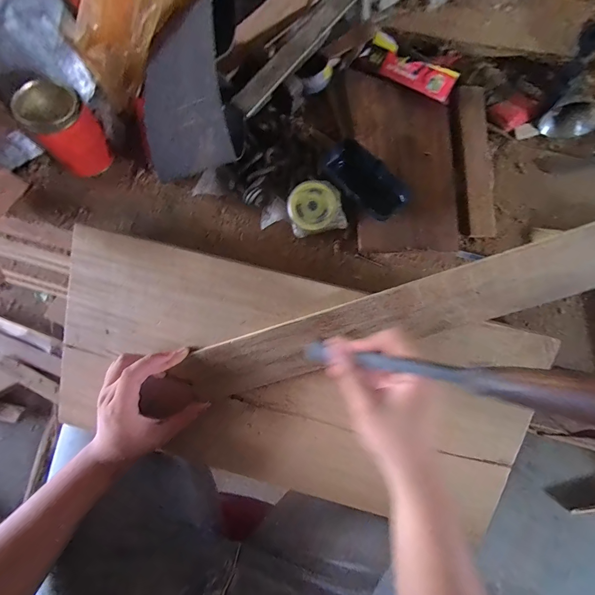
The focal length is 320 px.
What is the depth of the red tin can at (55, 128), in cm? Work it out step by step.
Opposite edges: (23, 84), (108, 168)
Physical size: about 15.1 cm
Apparent size = sqrt((108 - 23)^2 + (168 - 84)^2) = 120 px
Distance = focal length * physical size / apparent size = 320 * 15.1 / 120 = 40.3 cm
